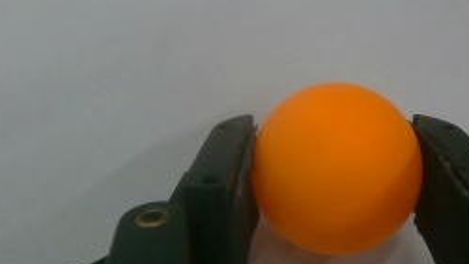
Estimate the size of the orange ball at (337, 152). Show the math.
Actual size ≈ 3.4 cm
Endpoints: (337, 83), (337, 253)
Size in the image = 253 - 83 = 170 px
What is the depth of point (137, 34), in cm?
13.8
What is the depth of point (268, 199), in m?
0.083
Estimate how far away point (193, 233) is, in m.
0.071
